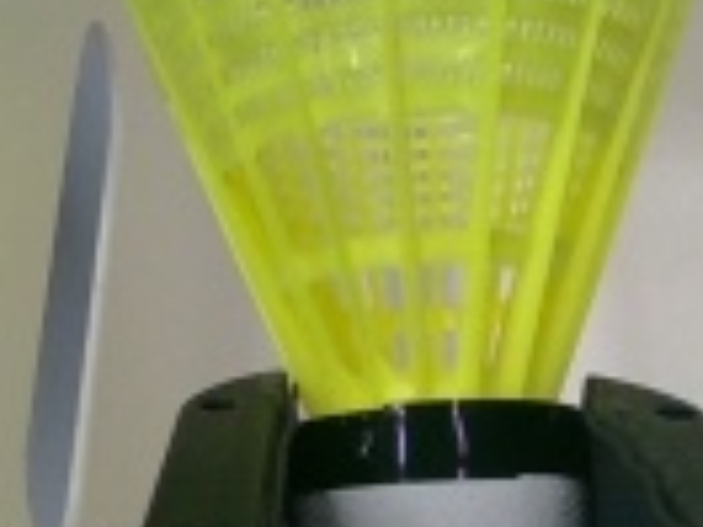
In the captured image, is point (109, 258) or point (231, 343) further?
point (231, 343)

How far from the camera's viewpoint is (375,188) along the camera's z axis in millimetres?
93

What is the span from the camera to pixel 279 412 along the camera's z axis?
9.6cm

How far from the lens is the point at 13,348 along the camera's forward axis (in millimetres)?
140

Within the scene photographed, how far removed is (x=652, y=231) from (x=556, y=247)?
193 millimetres

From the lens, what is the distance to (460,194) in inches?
3.67

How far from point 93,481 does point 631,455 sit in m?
0.100

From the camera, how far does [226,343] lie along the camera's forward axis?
22.6 centimetres

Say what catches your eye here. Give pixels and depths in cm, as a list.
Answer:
- yellow shuttlecock (418, 119): 9.2 cm

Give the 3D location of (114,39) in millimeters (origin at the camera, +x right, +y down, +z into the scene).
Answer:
(-39, -36, 192)

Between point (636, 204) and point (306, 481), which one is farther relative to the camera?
point (636, 204)

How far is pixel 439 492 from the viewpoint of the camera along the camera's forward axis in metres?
0.089

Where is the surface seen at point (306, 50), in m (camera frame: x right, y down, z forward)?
(-0.004, -0.016, 0.092)

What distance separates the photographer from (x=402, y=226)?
0.094 m

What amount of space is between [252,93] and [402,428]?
0.096 ft

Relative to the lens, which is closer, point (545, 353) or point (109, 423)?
point (545, 353)

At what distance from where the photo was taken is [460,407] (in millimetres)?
92
